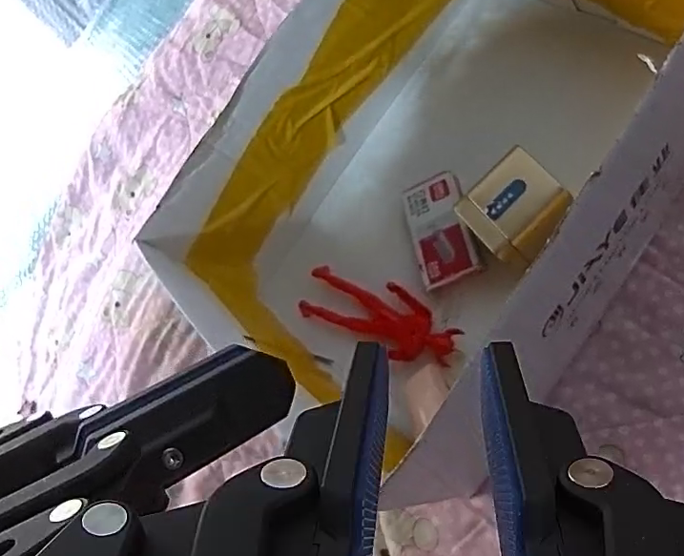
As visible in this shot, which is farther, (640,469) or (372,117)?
(372,117)

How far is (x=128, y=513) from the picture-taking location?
7.6 cm

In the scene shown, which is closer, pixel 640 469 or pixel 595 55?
pixel 640 469

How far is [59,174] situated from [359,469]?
30.24 inches

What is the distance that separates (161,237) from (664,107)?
295 mm

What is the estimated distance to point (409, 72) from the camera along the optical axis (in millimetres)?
412

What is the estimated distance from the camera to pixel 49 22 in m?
0.957

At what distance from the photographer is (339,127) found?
0.409 metres

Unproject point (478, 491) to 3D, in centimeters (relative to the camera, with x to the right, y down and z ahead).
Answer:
(7.4, 12.4, 31.5)

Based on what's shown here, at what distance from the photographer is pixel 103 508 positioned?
0.251 ft

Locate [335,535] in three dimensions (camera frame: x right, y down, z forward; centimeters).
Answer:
(-0.2, 3.6, 7.6)

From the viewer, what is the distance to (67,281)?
0.628 meters

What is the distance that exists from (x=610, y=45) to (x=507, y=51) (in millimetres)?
74

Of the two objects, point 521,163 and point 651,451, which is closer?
point 651,451

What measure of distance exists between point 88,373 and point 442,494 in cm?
40.9

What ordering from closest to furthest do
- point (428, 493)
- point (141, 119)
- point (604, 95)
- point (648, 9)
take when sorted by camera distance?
point (428, 493) → point (648, 9) → point (604, 95) → point (141, 119)

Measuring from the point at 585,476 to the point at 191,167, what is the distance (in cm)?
31.5

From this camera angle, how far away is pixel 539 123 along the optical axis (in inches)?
13.90

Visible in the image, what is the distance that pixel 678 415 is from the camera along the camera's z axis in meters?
0.263

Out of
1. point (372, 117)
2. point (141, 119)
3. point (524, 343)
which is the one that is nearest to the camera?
point (524, 343)

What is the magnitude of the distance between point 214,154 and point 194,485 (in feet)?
0.786

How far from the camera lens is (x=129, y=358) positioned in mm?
513

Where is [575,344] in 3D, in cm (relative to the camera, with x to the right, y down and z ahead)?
(12.3, 3.8, 29.4)
